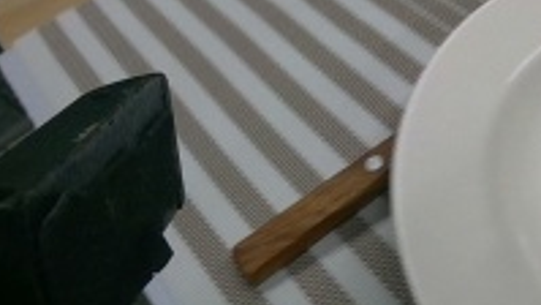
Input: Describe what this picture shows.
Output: A wooden handle pokes out from under a white plate on a striped mat, with a dark gripper-like object at the left.
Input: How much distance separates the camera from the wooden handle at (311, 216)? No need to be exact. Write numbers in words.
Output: twenty-one centimetres
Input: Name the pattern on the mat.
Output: Grey-brown and white stripes
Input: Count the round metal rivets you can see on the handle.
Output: One rivet
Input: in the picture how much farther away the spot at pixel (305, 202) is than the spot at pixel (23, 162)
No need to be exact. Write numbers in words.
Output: fourteen centimetres
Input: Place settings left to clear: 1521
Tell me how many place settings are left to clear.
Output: There are 1521 place settings left to clear.
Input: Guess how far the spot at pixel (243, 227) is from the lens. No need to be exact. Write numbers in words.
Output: twenty-four centimetres
